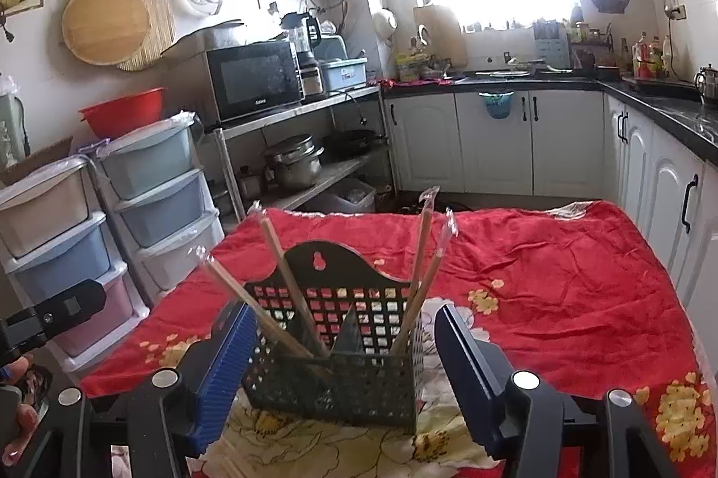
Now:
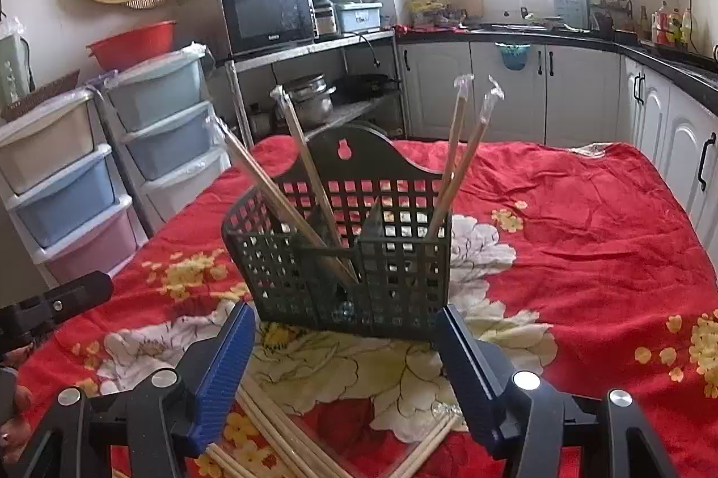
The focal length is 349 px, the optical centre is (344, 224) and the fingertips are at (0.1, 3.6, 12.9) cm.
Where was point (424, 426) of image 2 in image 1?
out of view
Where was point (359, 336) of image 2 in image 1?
[340, 424]
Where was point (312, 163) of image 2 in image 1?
[290, 273]
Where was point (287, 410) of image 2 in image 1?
out of view
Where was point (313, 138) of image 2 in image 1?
[289, 248]
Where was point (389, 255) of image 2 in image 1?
[360, 366]
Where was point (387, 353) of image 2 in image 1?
[364, 440]
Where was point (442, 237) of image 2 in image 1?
[408, 348]
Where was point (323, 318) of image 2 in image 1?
[307, 407]
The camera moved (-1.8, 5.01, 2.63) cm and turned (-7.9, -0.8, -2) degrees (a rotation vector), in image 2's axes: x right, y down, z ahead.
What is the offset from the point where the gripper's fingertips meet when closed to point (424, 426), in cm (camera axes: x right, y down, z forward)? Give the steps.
Same point in image 1: out of view, so can't triangulate
Depth ≈ 20.6 cm
Right of the camera ≈ 5.5 cm
Down from the camera ≈ 13.9 cm
From the fingertips = (right, down, depth) - fingertips = (5.5, 13.9, 20.6) - (0.1, 3.6, 12.9) = (5.4, 10.3, 7.7) cm
Between the fingers? no
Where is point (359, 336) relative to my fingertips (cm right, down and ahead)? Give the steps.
Same point in image 1: (340, 424)
Lens distortion: too large to triangulate
Depth ≈ 27.5 cm
Right of the camera ≈ 1.2 cm
Down from the camera ≈ 9.1 cm
From the fingertips = (right, down, depth) - fingertips = (1.2, 9.1, 27.5) - (0.1, 3.6, 12.9) = (1.1, 5.5, 14.6) cm
Between the fingers? no
